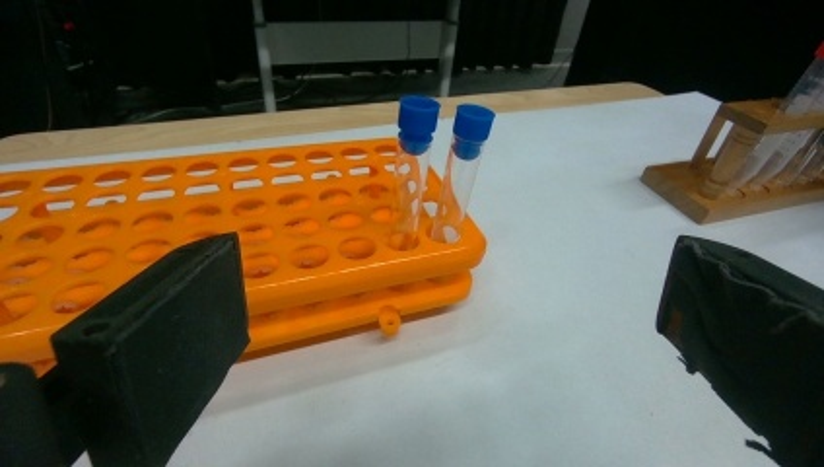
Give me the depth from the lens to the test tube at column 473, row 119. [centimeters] 17.1cm
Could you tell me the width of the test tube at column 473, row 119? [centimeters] 1.4cm
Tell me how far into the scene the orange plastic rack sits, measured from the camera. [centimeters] 20.2cm
